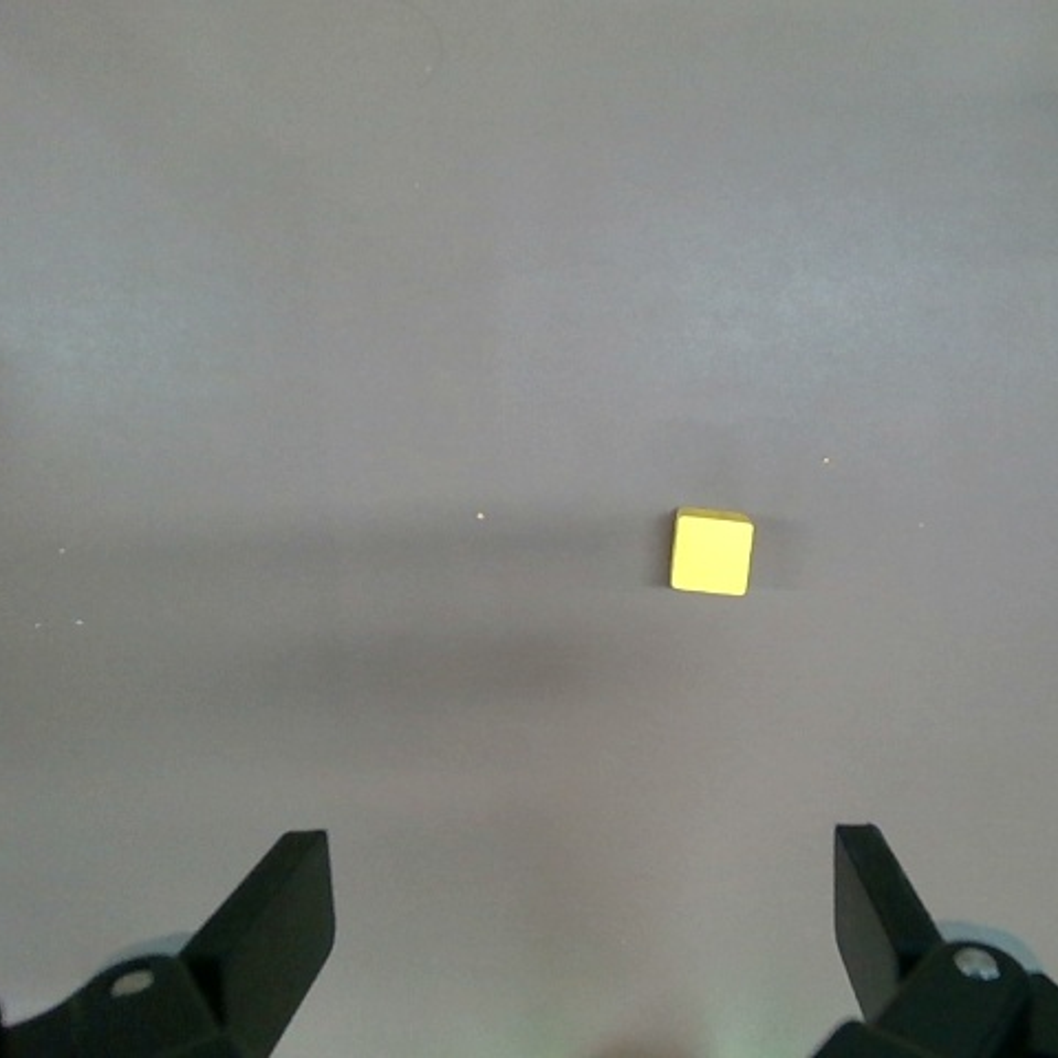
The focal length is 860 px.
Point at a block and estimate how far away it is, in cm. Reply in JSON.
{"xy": [710, 549], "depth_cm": 56.4}
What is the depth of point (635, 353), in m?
0.589
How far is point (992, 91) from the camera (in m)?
0.552
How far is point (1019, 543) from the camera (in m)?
0.603
